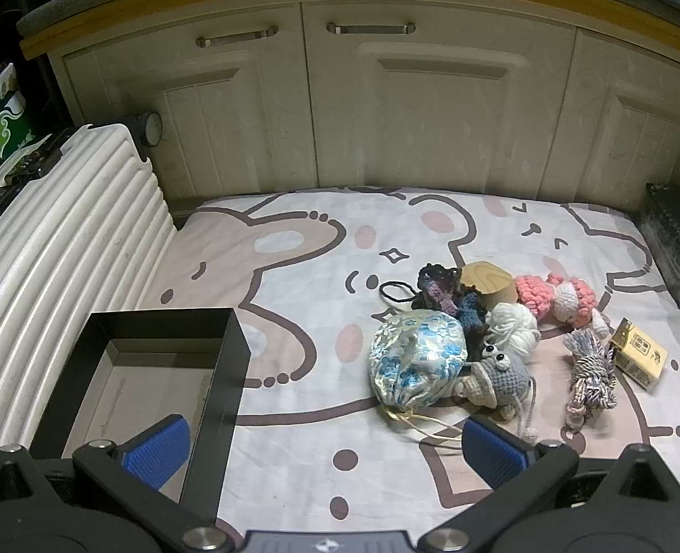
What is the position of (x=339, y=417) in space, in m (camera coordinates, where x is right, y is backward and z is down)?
(0.000, -0.363, 0.128)

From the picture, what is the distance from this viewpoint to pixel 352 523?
0.292m

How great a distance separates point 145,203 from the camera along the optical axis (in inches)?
19.93

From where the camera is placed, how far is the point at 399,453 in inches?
13.14

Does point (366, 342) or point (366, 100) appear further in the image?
point (366, 100)

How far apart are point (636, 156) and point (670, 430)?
16.88 inches

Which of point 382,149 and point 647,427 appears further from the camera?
point 382,149

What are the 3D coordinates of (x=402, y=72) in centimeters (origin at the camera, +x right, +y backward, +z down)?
(8.2, -48.7, -26.6)

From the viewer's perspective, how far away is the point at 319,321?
0.445 metres

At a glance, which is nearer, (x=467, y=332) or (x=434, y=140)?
(x=467, y=332)

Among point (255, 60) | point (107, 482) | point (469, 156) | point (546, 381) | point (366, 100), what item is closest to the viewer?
point (107, 482)

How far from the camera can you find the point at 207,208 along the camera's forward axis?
0.615 metres

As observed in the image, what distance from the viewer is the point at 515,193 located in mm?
608

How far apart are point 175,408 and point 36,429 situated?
0.145 m

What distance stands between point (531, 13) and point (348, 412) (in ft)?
1.674

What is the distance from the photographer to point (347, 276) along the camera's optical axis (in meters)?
0.493

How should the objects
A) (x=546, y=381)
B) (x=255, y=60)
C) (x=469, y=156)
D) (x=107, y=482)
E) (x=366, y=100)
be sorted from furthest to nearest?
1. (x=469, y=156)
2. (x=366, y=100)
3. (x=255, y=60)
4. (x=546, y=381)
5. (x=107, y=482)

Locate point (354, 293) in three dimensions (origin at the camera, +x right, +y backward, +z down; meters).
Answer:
(0.016, -0.473, 0.019)

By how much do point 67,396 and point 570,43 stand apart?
0.720m

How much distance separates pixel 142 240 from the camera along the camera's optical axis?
505 millimetres

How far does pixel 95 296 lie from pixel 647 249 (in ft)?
2.552

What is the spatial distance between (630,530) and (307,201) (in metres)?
0.580

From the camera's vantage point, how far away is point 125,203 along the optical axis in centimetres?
45.8
